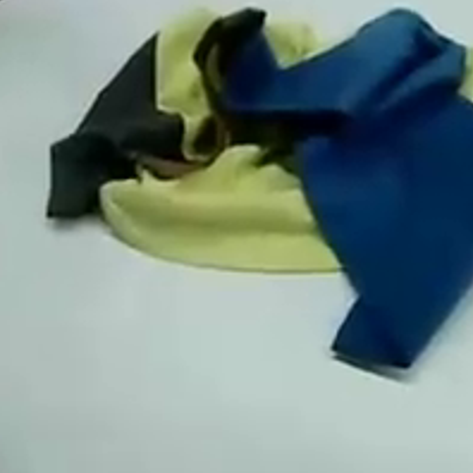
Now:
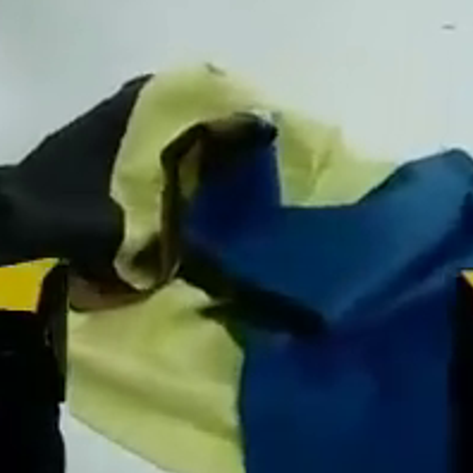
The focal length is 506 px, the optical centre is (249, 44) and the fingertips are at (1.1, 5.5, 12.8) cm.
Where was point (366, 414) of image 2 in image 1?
[406, 180]
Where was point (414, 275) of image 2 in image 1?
[395, 79]
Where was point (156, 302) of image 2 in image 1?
[222, 160]
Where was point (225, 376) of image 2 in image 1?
[292, 187]
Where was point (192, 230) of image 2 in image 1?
[230, 102]
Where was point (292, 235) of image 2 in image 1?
[299, 76]
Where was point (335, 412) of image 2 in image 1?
[379, 184]
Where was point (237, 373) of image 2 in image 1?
[299, 185]
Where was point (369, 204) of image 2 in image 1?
[345, 47]
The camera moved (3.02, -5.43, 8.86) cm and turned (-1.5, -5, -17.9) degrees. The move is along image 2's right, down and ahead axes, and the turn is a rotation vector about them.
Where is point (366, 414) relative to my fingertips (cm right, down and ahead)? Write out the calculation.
Same point in image 1: (406, 180)
Lens distortion: too large to triangulate
Depth by eye ~ 15.3 cm
Right of the camera ~ 4.5 cm
Down from the camera ~ 14.3 cm
Offset = (right, down, depth) - fingertips = (4.5, 14.3, 15.3) - (1.1, 5.5, 12.8) = (3.4, 8.8, 2.5) cm
Would closing now pinch that exact spot? no
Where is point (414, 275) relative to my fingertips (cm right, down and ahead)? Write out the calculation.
Same point in image 1: (395, 79)
Lens distortion: too large to triangulate
Depth by eye ~ 18.6 cm
Right of the camera ~ 6.8 cm
Down from the camera ~ 9.6 cm
Offset = (right, down, depth) - fingertips = (6.8, 9.6, 18.6) - (1.1, 5.5, 12.8) = (5.7, 4.1, 5.8) cm
Would closing now pinch that exact spot? no
